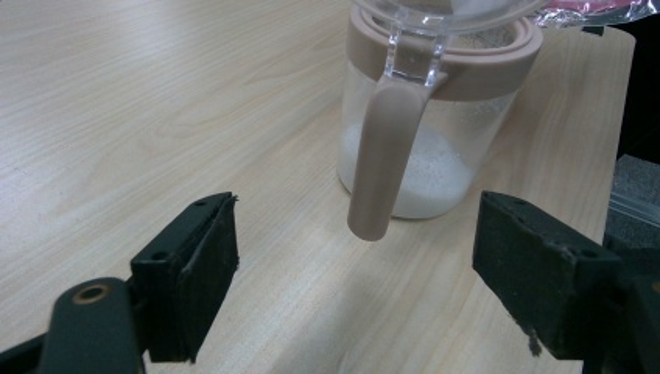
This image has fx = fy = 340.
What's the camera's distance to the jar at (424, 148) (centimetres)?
14.6
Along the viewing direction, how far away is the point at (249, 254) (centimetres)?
16.5
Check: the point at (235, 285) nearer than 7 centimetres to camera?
no
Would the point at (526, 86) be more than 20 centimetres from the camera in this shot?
yes
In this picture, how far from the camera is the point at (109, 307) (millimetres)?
58
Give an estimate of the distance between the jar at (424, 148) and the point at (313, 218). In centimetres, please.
7.0
